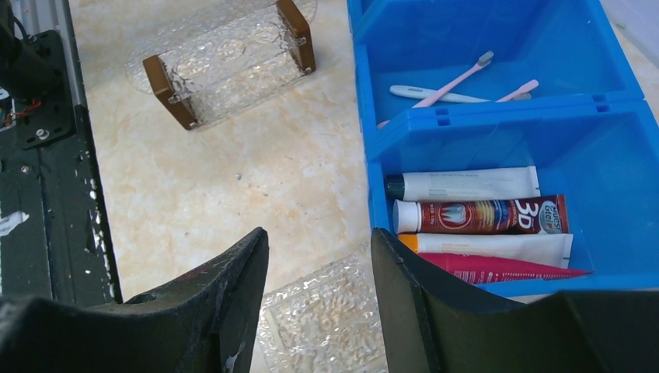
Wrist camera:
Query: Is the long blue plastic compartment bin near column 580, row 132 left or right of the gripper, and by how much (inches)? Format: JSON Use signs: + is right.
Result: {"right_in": 9.3}
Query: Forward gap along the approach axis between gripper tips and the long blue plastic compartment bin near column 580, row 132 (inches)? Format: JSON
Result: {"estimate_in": 6.2}
